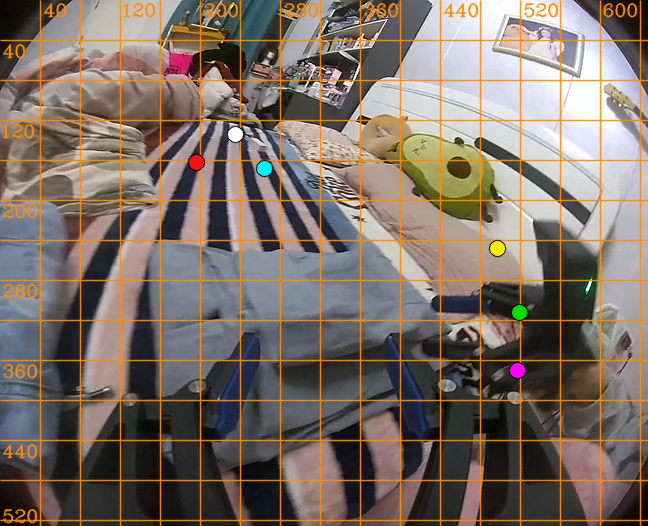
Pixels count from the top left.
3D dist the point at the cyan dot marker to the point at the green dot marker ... 651 millimeters
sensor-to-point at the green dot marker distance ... 180 millimeters
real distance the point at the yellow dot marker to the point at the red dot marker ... 769 millimeters
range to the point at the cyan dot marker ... 627 millimeters
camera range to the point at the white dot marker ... 865 millimeters
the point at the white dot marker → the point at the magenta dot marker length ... 1095 millimeters
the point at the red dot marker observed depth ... 499 millimeters
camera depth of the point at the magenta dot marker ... 123 millimeters
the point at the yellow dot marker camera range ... 509 millimeters
